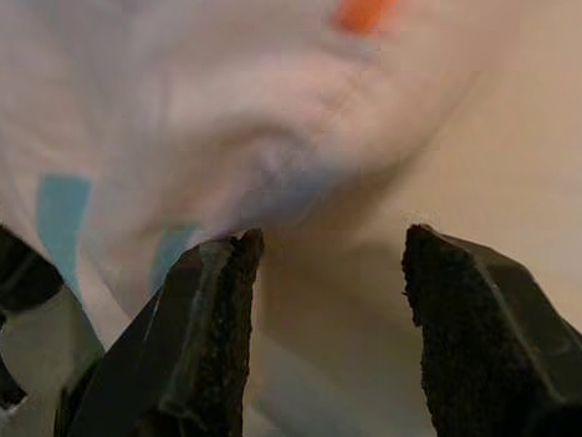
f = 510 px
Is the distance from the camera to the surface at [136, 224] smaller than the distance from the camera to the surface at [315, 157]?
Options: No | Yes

No

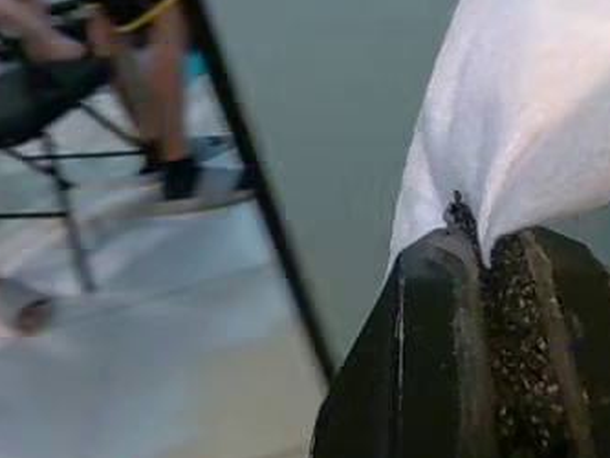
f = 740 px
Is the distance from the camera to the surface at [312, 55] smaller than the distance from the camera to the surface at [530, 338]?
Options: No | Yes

No

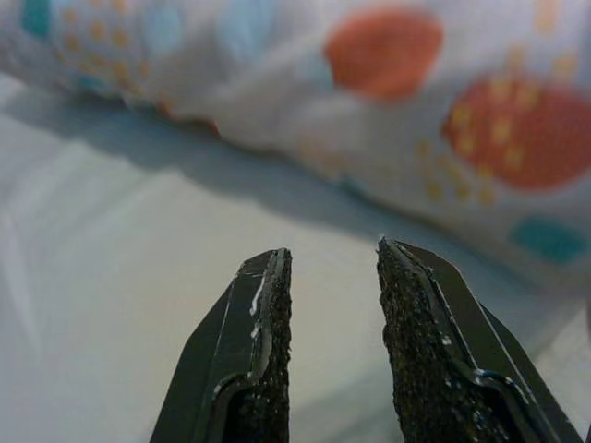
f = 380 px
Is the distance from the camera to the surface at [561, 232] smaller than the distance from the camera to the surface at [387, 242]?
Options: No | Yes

No

